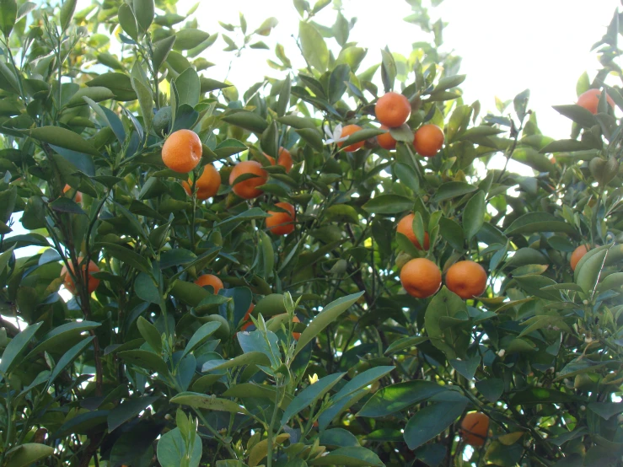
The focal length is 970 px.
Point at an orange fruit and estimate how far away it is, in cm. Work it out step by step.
Pixel: (182, 151)
Opposite edges: (173, 169), (191, 131)
Span in the image = √((191 − 173)² + (169 − 131)²) = 42 px
Real span ≈ 3.6 cm
Distance = focal length × real span / span in the image = 970 × 3.6 / 42 = 83.1 cm
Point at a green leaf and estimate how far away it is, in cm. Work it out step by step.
Pixel: (400, 397)
Opposite edges: (357, 414), (447, 386)
Span in the image = √((447 − 357)² + (414 − 386)²) = 94 px
Real span ≈ 8.7 cm
Distance = focal length × real span / span in the image = 970 × 8.7 / 94 = 89.8 cm
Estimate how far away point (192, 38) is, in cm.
105.4
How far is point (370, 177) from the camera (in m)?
1.192
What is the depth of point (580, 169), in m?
1.093
